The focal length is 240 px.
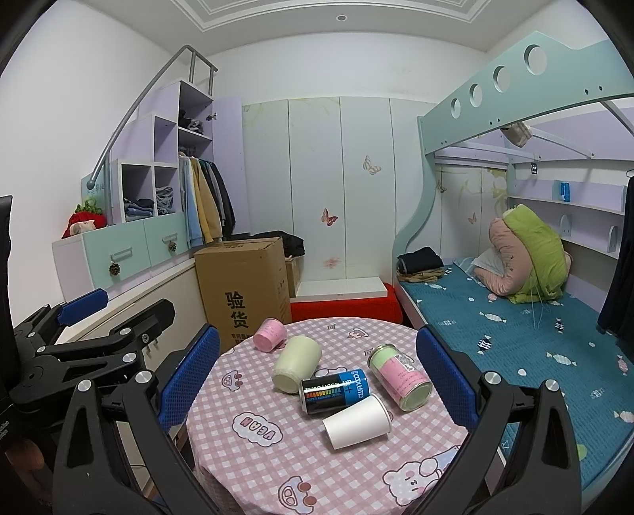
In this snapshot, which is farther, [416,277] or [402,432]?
[416,277]

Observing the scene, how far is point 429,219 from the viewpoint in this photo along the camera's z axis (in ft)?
5.891

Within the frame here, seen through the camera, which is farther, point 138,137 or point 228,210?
point 228,210

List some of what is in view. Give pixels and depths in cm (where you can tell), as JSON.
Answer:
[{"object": "brown cardboard box", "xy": [248, 293], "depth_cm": 124.0}, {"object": "pink cup", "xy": [270, 335], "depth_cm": 55.7}, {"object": "red step", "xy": [345, 309], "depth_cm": 160.6}, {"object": "cream cup", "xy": [296, 363], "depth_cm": 42.2}, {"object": "white paper cup", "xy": [357, 422], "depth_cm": 28.3}, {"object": "round table", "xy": [254, 468]}]

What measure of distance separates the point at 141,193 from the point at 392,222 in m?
1.730

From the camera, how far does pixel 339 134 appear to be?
1689 millimetres

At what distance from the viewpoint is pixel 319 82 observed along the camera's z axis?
5.222 feet

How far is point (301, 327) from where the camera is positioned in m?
0.674

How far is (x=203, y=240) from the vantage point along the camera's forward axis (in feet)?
4.468

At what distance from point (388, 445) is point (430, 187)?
183.9 cm

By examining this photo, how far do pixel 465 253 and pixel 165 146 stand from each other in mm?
2406

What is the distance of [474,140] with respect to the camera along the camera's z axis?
61.69 inches

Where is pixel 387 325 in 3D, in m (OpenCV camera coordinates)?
(0.196, 0.186, 0.638)

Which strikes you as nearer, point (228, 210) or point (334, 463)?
point (334, 463)

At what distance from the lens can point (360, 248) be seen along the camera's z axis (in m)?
1.900

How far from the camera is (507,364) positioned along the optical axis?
674mm

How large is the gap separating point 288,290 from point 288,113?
1.339m

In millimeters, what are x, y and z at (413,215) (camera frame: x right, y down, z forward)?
(761, -334, 1795)
